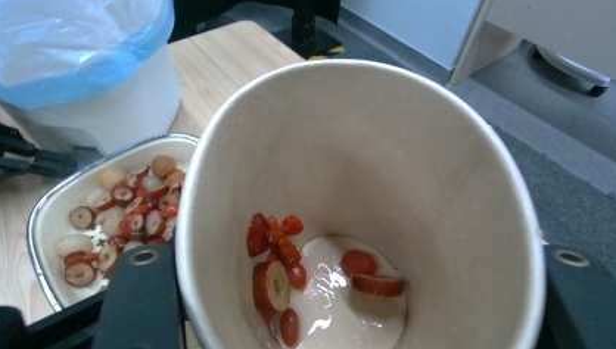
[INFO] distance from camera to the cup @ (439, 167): 9.6 centimeters
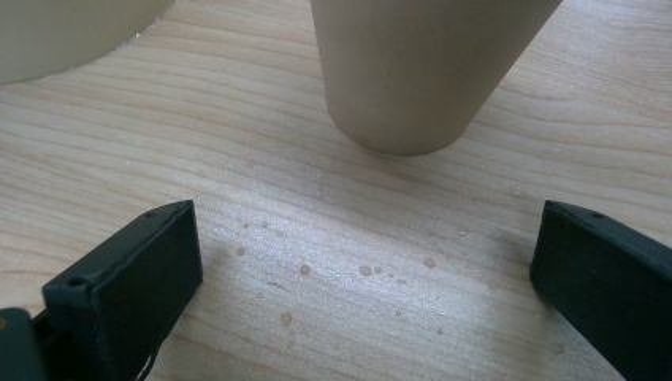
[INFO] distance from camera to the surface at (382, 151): 11.4 centimeters
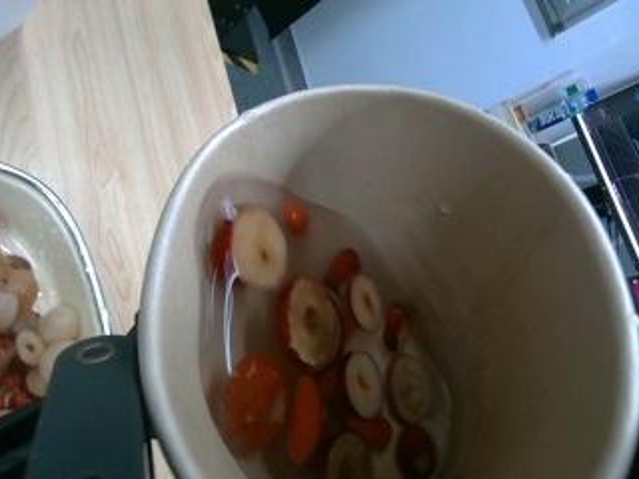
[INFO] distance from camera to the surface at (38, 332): 19.3 centimeters
